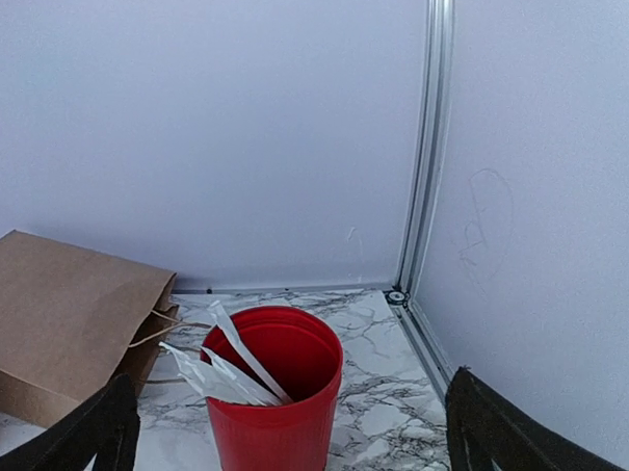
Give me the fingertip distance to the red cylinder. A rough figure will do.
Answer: Something like 6 inches.
